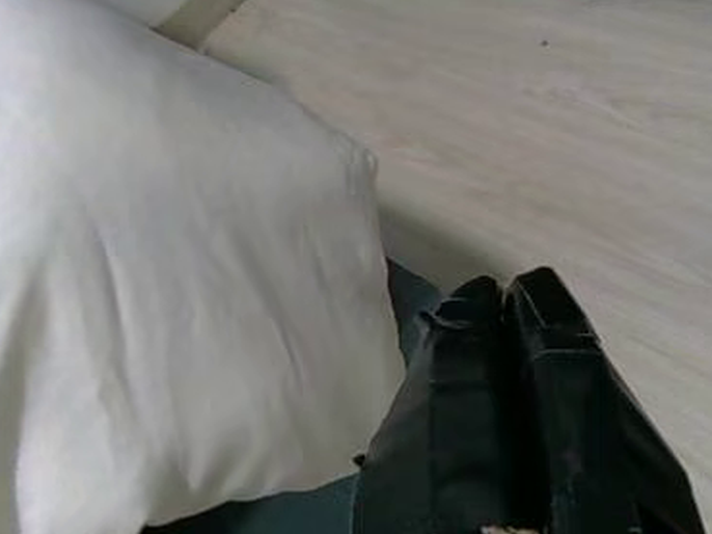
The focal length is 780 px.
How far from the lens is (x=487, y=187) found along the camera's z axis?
79.2cm

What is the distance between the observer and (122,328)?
0.969ft

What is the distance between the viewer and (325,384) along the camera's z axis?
0.345m

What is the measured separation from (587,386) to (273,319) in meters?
0.265

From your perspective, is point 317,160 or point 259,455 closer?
point 259,455

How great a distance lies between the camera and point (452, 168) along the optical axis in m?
0.825

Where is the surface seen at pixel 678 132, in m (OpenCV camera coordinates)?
(0.309, -0.129, 0.719)

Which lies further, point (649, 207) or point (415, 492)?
point (649, 207)

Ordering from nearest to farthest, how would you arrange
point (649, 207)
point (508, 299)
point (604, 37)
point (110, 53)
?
1. point (508, 299)
2. point (110, 53)
3. point (649, 207)
4. point (604, 37)

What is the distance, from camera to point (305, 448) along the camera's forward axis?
0.336 m

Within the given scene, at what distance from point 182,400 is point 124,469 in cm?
3.1

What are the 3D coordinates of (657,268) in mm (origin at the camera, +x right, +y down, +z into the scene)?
(256, 2, 648)

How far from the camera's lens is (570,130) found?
0.781 metres

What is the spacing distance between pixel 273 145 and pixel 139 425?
0.439ft

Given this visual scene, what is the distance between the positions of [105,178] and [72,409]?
0.278ft

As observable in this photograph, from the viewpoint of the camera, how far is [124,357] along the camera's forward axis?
29.5 cm

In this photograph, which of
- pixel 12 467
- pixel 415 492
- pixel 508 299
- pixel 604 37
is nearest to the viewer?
pixel 415 492

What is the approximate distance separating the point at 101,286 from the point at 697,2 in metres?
0.737

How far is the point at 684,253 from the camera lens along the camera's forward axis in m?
0.644

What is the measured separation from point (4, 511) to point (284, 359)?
11.2 centimetres

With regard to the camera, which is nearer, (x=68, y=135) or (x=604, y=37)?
(x=68, y=135)

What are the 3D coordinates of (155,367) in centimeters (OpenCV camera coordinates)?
(-7.3, 3.7, 29.9)

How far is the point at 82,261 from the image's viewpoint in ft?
0.958
